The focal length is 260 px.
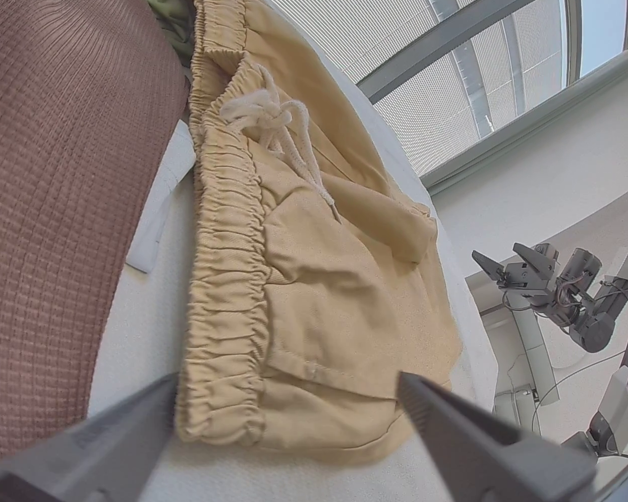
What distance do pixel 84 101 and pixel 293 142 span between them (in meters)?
0.121

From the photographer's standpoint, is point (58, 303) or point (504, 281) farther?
point (504, 281)

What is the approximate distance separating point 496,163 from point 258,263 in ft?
7.906

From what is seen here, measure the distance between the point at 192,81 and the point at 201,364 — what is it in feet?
0.471

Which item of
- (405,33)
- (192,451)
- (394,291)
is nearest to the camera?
(192,451)

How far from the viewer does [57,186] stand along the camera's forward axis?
4.6 centimetres

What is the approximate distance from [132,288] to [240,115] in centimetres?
9.7

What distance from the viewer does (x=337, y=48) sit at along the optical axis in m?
1.134

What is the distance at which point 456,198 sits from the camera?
2035 mm

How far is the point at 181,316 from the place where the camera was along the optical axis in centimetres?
8.7

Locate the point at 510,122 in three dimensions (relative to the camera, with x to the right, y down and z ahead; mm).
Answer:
(1527, -967, 1621)

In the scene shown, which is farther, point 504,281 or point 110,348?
point 504,281

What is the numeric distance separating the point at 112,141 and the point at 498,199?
236.2 centimetres

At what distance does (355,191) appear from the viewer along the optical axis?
0.215 m

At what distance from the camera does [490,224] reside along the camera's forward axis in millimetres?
1860

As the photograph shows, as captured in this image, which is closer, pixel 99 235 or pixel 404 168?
pixel 99 235

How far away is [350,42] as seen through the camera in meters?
1.119

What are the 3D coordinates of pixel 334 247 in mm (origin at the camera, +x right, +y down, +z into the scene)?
(11, -2, 145)

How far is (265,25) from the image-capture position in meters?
0.137

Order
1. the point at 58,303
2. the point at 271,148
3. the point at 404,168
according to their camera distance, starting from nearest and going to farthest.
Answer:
the point at 58,303
the point at 271,148
the point at 404,168

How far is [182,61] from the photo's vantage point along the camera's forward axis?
142mm

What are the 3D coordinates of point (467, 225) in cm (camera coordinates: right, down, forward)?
(125.5, -20.6, 196.9)

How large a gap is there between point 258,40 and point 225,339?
0.589 feet
